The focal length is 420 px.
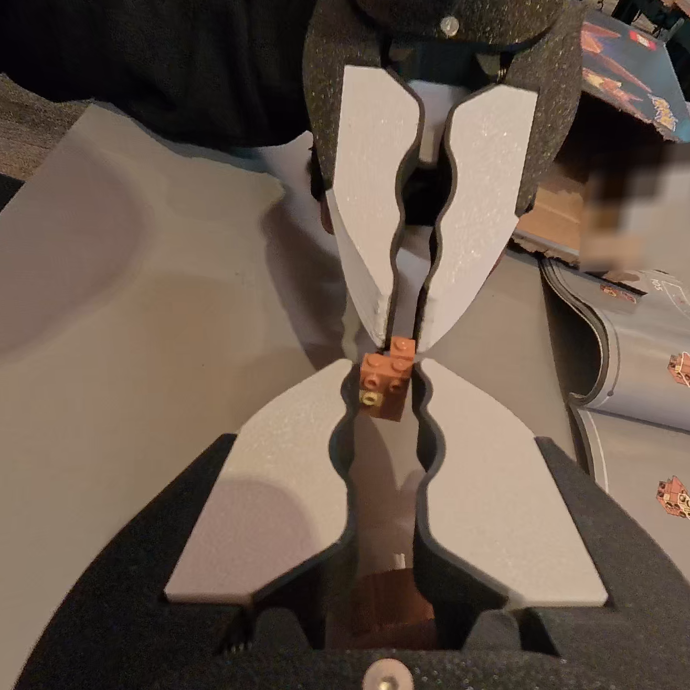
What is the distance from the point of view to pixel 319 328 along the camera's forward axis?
0.226 m

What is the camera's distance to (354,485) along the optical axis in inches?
6.89

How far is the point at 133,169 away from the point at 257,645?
0.280 metres

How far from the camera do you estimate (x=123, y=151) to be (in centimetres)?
28.0

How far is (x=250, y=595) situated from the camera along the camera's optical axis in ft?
0.198

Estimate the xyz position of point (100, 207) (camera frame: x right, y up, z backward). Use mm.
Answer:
(-126, 69, -247)

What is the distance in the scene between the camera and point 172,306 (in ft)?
0.709

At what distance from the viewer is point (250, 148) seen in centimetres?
31.5

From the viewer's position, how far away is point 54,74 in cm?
29.2

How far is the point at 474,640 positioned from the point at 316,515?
0.107 feet

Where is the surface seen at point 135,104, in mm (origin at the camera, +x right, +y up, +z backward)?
(-125, 143, -294)

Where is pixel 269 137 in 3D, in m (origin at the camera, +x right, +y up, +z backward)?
(-0.044, 0.124, -0.283)

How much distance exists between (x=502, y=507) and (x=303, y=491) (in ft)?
0.123

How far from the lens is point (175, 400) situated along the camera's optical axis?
186 millimetres

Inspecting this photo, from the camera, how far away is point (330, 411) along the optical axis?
0.332 ft
